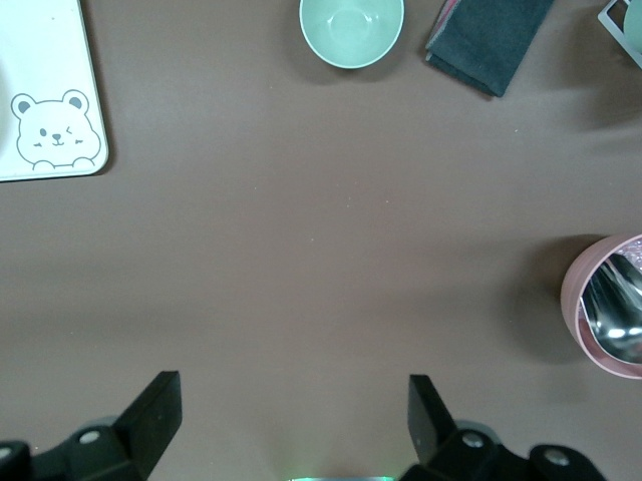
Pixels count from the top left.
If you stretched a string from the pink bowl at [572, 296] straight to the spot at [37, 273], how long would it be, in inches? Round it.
Roughly 29 in.
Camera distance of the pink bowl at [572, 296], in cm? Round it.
Somewhere near 49 cm.
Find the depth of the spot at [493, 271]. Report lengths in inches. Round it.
Close to 22 in.
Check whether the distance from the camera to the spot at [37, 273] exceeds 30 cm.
yep
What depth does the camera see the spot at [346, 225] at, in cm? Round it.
About 55 cm from the camera.
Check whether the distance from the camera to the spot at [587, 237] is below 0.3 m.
nope
